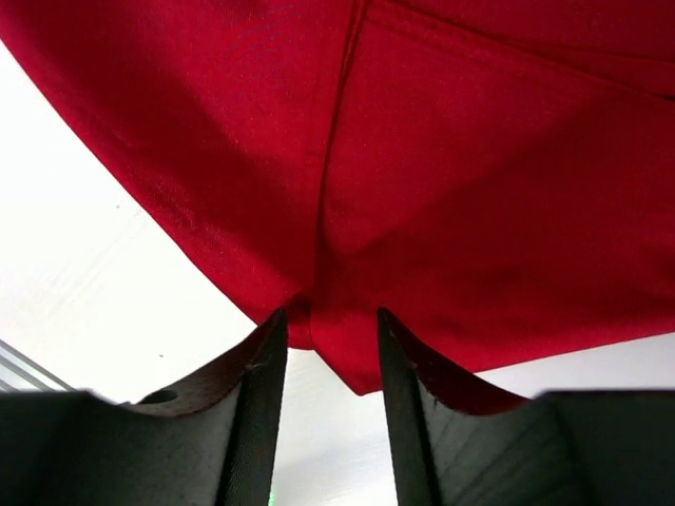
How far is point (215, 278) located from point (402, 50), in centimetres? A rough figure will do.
11 cm
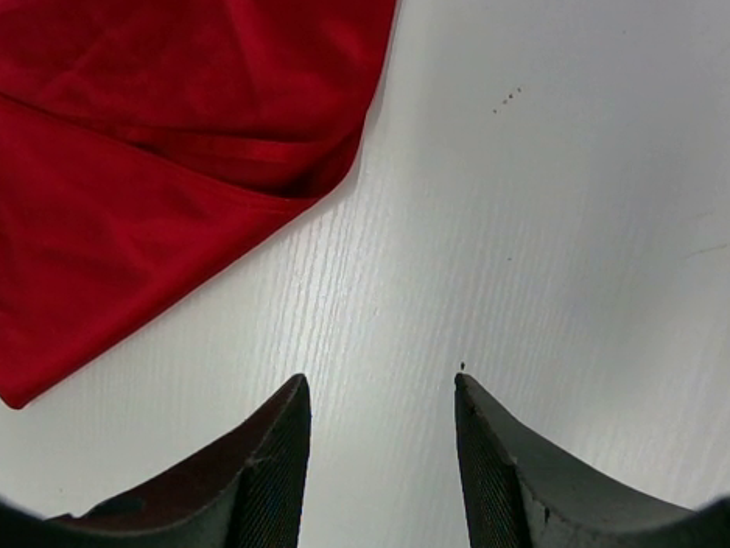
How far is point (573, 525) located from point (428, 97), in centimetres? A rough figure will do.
22 cm
